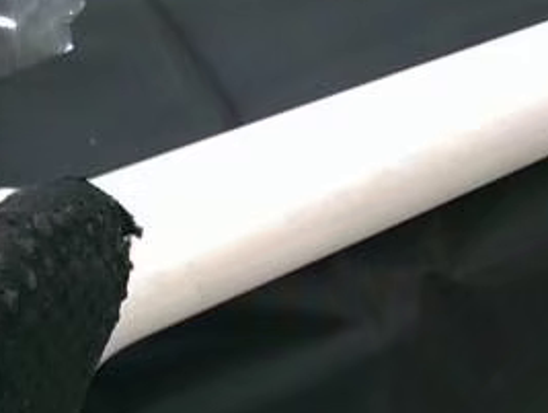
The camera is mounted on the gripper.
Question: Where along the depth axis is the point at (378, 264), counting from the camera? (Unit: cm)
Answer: 22.0

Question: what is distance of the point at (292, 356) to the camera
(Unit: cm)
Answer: 21.1

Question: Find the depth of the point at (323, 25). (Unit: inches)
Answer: 11.6

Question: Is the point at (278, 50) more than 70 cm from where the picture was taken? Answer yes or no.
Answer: No

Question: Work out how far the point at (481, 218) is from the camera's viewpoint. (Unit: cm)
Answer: 22.6

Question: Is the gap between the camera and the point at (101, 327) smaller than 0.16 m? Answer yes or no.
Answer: Yes

